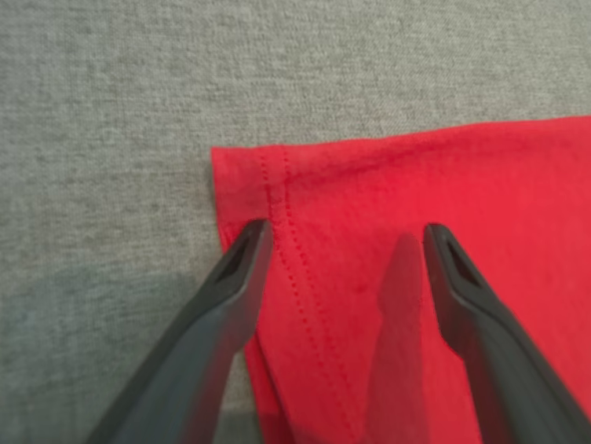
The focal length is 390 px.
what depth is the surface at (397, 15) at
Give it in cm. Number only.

12.1

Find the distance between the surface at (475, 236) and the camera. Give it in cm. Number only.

11.3

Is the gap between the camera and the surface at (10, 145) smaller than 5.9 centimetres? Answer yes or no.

No

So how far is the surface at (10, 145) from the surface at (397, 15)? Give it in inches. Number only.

4.4

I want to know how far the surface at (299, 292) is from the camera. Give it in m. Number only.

0.096

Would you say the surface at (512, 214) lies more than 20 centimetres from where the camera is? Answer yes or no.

No

